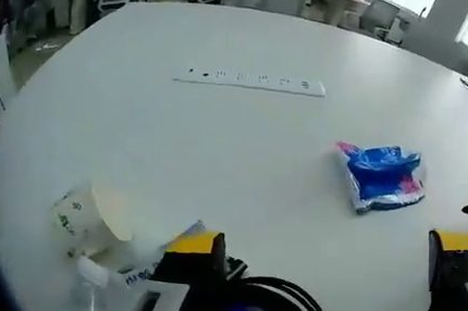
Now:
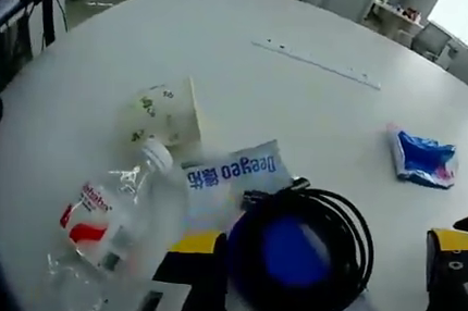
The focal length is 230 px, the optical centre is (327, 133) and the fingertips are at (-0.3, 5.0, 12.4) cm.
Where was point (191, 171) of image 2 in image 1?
[128, 276]
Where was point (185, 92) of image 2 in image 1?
[91, 202]
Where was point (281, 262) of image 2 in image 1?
out of view
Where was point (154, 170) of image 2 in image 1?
[96, 288]
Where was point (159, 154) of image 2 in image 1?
[94, 273]
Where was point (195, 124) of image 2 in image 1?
[109, 233]
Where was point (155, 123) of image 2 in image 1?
[78, 240]
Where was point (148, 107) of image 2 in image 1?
[66, 225]
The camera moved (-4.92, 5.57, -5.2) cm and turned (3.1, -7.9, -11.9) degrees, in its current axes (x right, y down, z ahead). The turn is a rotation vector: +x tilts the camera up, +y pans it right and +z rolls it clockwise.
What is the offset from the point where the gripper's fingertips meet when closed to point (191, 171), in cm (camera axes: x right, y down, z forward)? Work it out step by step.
In image 1: (128, 276)
Lens distortion: too large to triangulate
Estimated depth ≈ 17.5 cm
Right of the camera ≈ -12.0 cm
Down from the camera ≈ 3.3 cm
From the fingertips = (right, down, depth) - fingertips = (-12.0, 3.3, 17.5) - (-0.3, 5.0, 12.4) = (-11.7, -1.7, 5.1) cm
Would the fingertips close on that exact spot? no
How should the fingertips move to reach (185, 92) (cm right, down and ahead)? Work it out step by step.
In image 1: (91, 202)
Lens distortion: too large to triangulate
Estimated depth ≈ 16.9 cm
Right of the camera ≈ -12.3 cm
Down from the camera ≈ -3.5 cm
From the fingertips = (right, down, depth) - fingertips = (-12.3, -3.5, 16.9) - (-0.3, 5.0, 12.4) = (-12.0, -8.5, 4.5) cm
Would the fingertips close on that exact spot? no
